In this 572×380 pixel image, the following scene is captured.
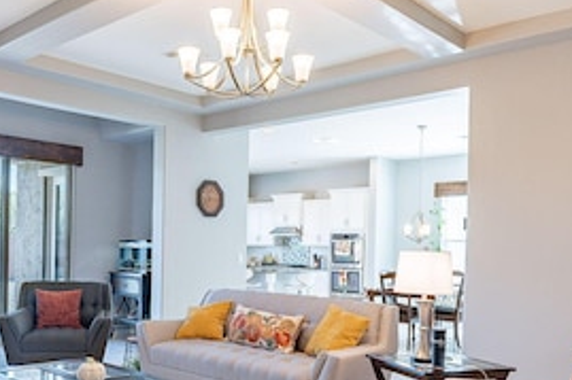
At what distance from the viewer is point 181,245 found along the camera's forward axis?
22.5ft

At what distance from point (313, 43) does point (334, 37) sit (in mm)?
206

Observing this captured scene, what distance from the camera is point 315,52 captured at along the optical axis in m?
5.35

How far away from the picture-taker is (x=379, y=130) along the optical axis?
8.47 metres

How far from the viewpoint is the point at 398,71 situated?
5.54m

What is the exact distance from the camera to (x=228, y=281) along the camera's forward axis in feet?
24.6

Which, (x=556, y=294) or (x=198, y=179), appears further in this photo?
(x=198, y=179)

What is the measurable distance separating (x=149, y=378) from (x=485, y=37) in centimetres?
343

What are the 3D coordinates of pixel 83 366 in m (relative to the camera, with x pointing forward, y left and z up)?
(3.24, 1.13, -0.99)

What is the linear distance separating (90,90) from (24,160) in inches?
64.2

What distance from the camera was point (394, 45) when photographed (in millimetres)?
5302

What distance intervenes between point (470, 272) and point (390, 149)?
5147 mm

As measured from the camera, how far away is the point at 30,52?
480cm

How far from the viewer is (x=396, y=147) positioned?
9794mm

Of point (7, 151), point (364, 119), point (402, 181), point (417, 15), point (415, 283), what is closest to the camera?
point (415, 283)

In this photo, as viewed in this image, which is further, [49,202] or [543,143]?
[49,202]

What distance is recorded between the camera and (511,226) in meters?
4.88

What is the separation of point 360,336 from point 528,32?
2.43 m

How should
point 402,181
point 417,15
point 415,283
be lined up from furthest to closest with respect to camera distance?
1. point 402,181
2. point 417,15
3. point 415,283

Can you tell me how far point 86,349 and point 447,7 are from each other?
3710 mm

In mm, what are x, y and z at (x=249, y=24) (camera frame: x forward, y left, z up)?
(3386, 211, 852)

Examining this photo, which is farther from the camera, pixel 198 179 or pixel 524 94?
pixel 198 179

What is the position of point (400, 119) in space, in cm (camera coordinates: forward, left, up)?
(785, -134, 80)
